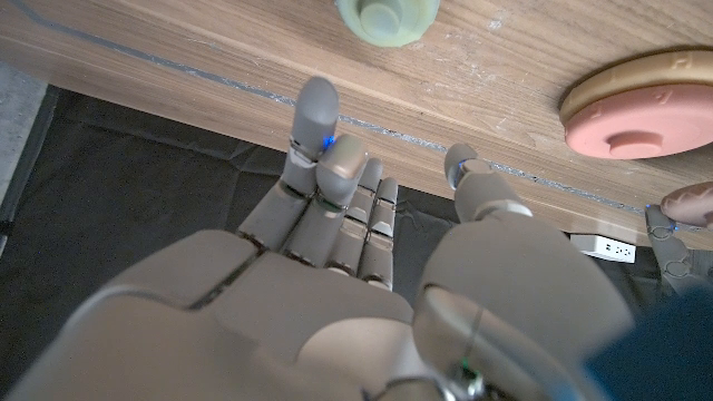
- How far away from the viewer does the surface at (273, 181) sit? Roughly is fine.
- 546 mm
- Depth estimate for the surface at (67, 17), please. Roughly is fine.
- 256 mm
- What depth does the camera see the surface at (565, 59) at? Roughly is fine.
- 174 mm
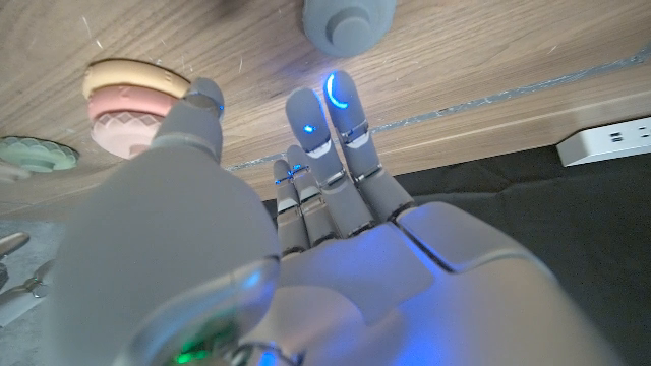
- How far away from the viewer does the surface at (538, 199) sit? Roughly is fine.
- 461 mm
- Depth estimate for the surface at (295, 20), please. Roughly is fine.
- 162 mm
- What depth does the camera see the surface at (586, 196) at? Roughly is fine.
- 439 mm
